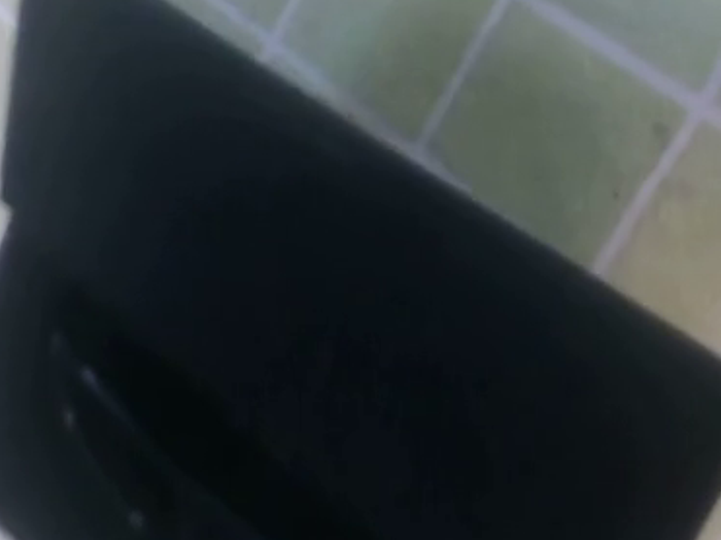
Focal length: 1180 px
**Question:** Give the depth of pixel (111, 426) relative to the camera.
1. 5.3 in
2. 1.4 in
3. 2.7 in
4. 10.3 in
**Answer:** 4

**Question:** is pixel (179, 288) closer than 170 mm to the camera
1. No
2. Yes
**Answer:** 1

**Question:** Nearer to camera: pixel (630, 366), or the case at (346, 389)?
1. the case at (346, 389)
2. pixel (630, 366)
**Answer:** 2

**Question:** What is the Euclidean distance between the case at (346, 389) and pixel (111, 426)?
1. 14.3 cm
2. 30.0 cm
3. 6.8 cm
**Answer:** 3

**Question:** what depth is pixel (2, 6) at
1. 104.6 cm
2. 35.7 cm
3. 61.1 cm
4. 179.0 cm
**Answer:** 2

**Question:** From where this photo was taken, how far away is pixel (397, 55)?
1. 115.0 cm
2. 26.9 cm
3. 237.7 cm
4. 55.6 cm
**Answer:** 2

